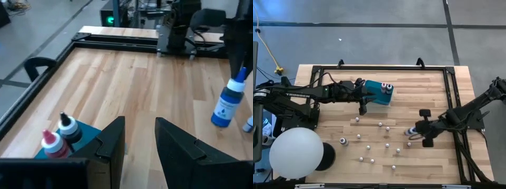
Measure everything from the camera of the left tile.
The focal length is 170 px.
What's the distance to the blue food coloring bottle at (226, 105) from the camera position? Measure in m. 0.306 meters.
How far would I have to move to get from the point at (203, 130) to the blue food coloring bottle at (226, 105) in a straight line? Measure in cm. 8.3 centimeters.
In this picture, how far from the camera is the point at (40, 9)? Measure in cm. 349.3 centimeters.
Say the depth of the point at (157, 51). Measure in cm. 56.2 centimeters.
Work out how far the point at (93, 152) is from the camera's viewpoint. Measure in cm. 6.1 centimeters.
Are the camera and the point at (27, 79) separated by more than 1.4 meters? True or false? True.
